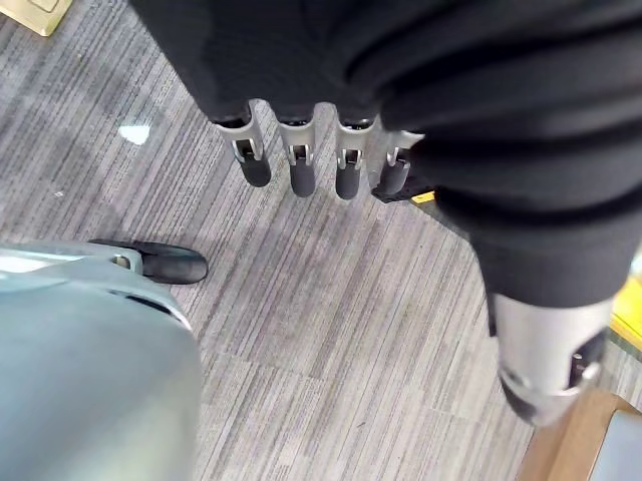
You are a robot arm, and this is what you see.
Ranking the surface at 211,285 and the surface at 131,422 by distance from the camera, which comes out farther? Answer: The surface at 211,285 is further.
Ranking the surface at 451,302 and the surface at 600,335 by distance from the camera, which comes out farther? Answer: The surface at 451,302 is further.
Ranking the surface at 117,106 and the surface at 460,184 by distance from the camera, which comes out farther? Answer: The surface at 117,106 is further.
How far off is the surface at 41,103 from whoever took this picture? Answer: Around 53.2 centimeters.
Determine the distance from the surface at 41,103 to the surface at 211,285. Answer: ~41.9 centimeters
